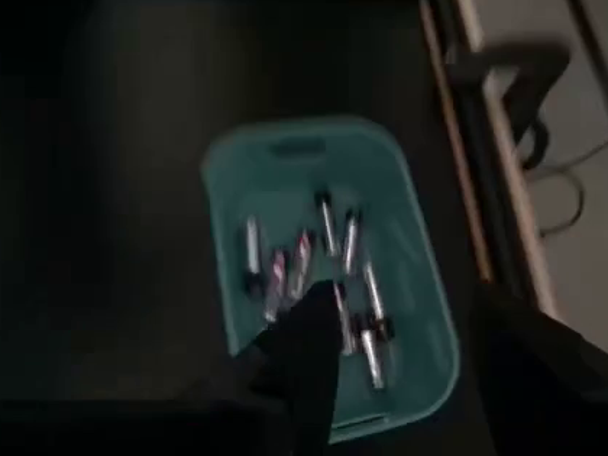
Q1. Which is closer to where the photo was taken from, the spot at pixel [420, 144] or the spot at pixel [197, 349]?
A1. the spot at pixel [197, 349]

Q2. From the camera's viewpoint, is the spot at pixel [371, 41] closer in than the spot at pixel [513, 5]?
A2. yes

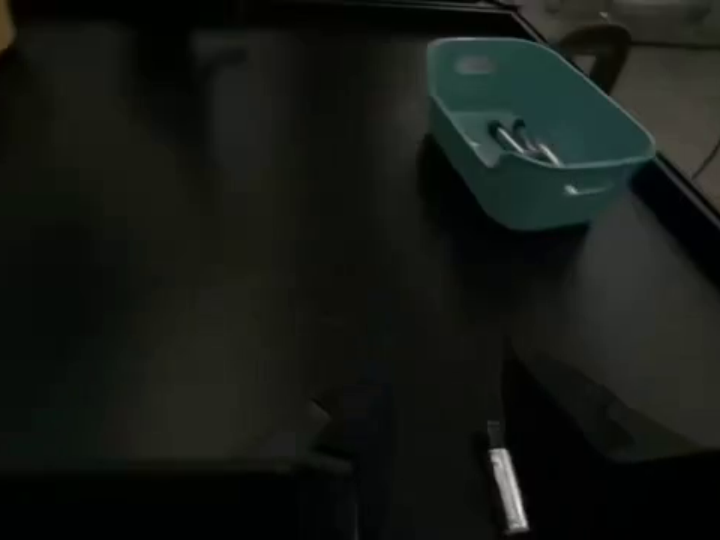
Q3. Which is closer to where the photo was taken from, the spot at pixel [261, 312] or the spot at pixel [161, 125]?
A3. the spot at pixel [261, 312]

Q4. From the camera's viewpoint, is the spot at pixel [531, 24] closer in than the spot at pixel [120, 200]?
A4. no

